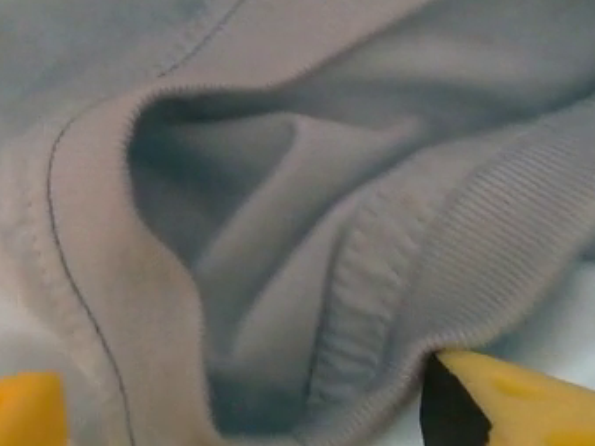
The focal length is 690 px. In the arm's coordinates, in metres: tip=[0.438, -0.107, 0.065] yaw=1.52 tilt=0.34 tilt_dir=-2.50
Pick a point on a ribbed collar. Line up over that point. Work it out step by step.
Ribbed collar: at (418, 271)
Spot straight below the gripper: (266, 329)
Gap right in the picture ≈ 0.022 m
Gap up in the picture ≈ 0.011 m
Picture right, in the arm's axes = (cos(yaw), sin(yaw)) = (cos(1.52), sin(1.52)) = (0.051, 0.999)
Picture up, in the arm's axes = (-sin(yaw), cos(yaw)) = (-0.999, 0.051)
Move = gap right · picture right + gap up · picture up = 0.022 · (0.051, 0.999) + 0.011 · (-0.999, 0.051) = (-0.010, 0.023) m
New position = tip + move = (0.438, -0.107) + (-0.010, 0.023) = (0.428, -0.084) m
Length of the move = √((-0.010)² + 0.023²) = 0.025 m
Lined up before the move (within 0.02 m)? 0.025 ≥ 0.02, so no
